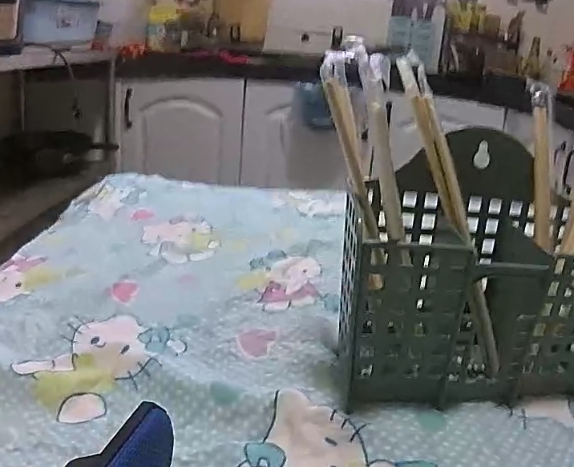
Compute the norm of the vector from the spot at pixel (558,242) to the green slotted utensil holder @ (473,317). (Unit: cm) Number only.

10.8

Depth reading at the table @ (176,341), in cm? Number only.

33.6

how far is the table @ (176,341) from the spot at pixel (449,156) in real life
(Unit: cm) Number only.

21.9

